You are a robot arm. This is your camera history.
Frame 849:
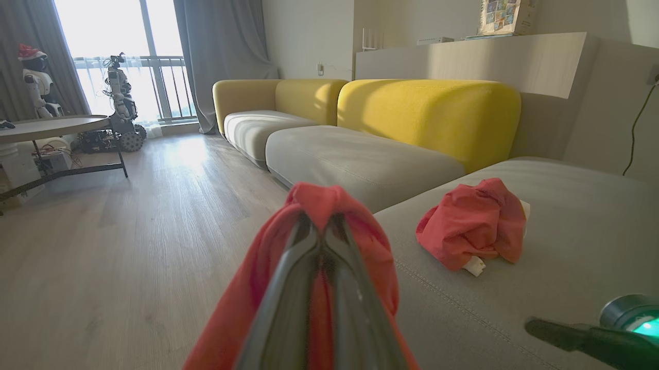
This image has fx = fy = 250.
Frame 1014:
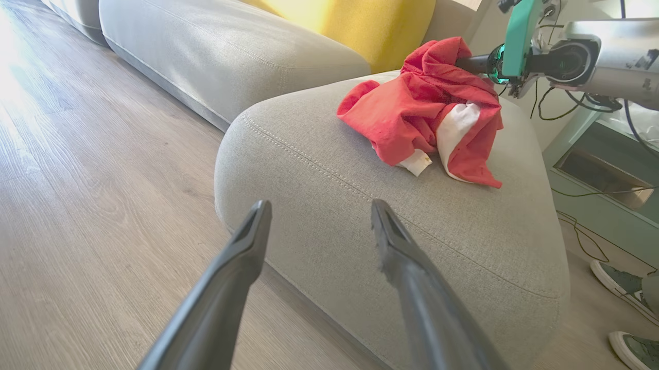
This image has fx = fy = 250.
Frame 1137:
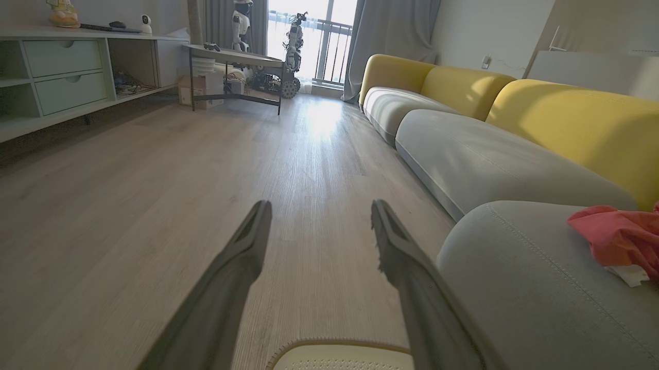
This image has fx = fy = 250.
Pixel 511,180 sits 0.81 meters from the camera.
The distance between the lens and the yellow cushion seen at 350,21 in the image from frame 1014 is 0.99 meters.
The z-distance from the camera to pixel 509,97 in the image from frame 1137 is 1.54 meters.
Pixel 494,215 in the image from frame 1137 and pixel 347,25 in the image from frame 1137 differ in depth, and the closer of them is pixel 494,215 in the image from frame 1137.
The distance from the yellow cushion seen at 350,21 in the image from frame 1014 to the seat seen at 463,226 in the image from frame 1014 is 0.97 meters.
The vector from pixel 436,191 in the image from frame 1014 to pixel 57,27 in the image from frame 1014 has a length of 2.16 meters.
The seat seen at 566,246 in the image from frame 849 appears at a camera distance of 0.49 meters.
